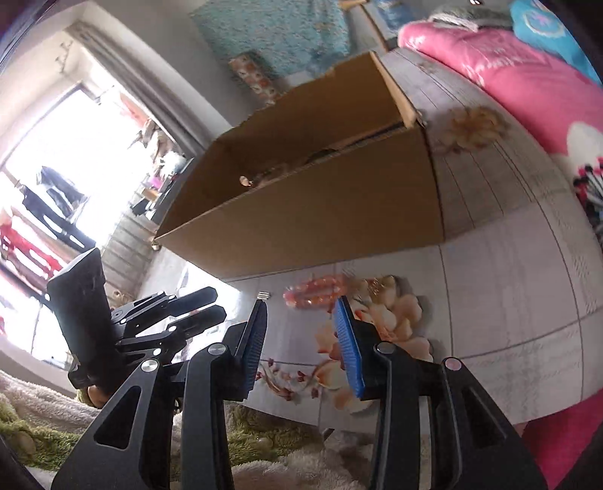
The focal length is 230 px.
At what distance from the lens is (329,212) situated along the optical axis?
0.508ft

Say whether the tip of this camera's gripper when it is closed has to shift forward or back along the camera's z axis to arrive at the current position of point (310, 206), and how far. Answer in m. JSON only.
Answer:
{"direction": "forward", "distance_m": 0.023}

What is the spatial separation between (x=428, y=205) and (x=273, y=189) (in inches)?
4.00

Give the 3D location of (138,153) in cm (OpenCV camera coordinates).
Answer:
(-184.7, -110.1, 202.1)

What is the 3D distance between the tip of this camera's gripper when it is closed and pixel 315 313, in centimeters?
8.1

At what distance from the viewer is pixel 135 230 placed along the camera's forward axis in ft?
6.968

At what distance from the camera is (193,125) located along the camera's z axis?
1598mm

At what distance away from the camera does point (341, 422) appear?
137mm

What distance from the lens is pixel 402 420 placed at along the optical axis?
45mm

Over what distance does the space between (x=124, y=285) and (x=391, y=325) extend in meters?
2.664

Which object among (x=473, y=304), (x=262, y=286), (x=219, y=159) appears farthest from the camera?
(x=219, y=159)

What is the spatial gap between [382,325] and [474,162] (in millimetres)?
179

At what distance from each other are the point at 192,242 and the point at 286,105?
9.12 inches

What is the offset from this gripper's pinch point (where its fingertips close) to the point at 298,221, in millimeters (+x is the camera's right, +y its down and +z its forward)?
(-1, -57, 39)

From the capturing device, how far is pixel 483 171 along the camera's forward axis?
0.509 feet

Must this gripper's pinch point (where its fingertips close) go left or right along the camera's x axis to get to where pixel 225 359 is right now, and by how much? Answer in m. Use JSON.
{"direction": "left", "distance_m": 0.027}

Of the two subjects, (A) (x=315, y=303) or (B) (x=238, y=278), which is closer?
(A) (x=315, y=303)

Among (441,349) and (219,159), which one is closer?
(441,349)

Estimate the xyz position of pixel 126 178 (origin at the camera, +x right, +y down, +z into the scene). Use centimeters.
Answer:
(-197.3, -80.9, 202.6)

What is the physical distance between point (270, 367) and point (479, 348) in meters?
0.181

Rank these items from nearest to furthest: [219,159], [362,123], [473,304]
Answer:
[473,304], [362,123], [219,159]

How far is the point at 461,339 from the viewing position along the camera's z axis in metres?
0.120

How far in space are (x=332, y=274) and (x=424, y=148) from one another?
0.145 m

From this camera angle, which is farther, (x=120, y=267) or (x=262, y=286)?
(x=120, y=267)

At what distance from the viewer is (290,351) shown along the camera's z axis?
199 mm

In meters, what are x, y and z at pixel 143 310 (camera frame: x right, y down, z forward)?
(-0.159, 0.063, 0.191)

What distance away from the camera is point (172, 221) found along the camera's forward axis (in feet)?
0.912
